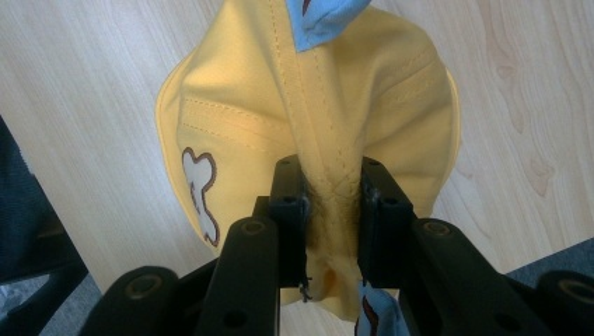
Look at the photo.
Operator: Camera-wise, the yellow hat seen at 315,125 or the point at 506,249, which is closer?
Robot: The yellow hat seen at 315,125
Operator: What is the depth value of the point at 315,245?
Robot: 10 cm
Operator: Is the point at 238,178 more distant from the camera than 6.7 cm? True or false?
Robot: True
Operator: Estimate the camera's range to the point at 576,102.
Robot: 28 cm
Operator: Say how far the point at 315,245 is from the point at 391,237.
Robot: 3 cm
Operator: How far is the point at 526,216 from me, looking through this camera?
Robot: 29 cm
